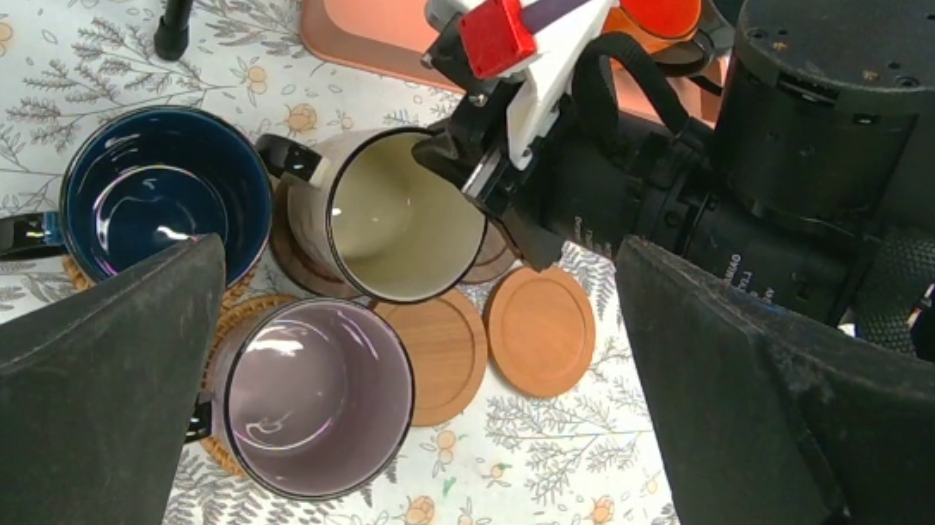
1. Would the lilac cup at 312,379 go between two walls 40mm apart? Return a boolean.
False
